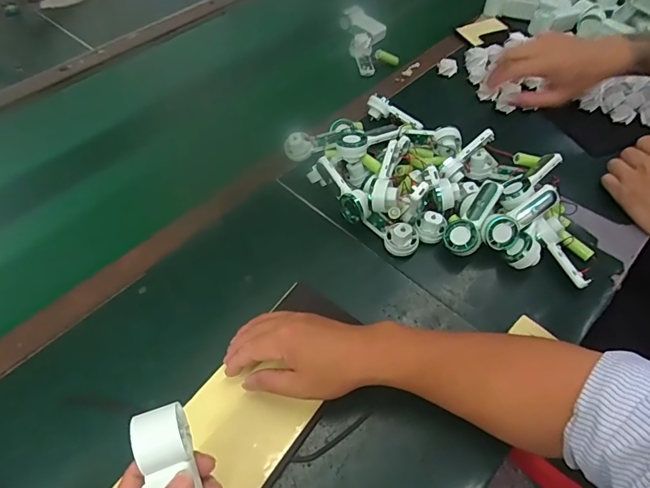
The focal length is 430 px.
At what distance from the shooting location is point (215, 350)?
1.531 ft

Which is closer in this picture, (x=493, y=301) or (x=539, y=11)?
(x=493, y=301)

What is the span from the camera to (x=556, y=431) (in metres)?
0.363

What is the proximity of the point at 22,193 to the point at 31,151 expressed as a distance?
22.4cm

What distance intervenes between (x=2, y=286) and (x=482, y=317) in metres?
0.667

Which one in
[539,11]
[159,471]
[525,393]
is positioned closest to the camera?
[159,471]

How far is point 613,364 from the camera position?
362mm

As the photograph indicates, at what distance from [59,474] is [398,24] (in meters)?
1.311

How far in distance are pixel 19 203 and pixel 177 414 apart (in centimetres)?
52.0

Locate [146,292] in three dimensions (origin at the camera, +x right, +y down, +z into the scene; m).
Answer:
(-0.204, 0.055, 0.487)

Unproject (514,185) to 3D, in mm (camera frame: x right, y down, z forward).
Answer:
(223, -68, 516)

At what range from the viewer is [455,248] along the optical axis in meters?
0.510

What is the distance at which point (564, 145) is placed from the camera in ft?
2.080

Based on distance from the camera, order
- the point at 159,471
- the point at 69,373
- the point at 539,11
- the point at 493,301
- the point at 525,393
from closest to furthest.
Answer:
the point at 159,471 < the point at 525,393 < the point at 69,373 < the point at 493,301 < the point at 539,11

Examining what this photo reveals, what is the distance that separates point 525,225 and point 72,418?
0.521 m

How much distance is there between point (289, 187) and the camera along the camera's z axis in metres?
0.583

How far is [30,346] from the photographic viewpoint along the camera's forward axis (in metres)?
0.443

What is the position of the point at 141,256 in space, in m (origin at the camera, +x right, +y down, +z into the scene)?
(-0.223, 0.015, 0.517)

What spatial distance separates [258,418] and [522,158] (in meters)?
0.433

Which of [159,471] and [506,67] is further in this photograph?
[506,67]

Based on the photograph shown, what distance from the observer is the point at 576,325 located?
468 millimetres

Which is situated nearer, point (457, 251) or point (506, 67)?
point (457, 251)

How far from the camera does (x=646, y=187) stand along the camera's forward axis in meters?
0.536
